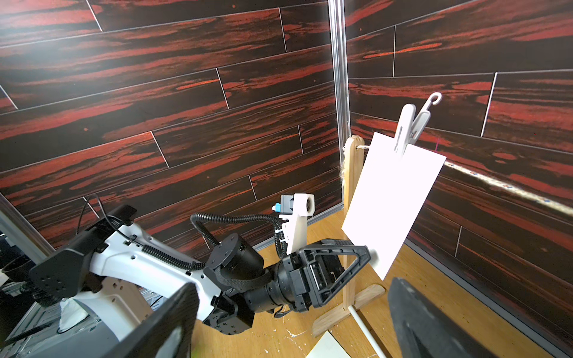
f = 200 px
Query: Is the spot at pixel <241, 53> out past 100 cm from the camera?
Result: no
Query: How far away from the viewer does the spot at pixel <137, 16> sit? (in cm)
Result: Its depth is about 50.0 cm.
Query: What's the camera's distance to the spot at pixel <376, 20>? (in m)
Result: The camera is 0.553 m from the spot at pixel <376, 20>.
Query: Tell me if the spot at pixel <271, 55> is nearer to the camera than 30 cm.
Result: no
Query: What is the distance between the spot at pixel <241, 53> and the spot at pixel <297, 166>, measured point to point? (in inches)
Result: 16.7 in or so.
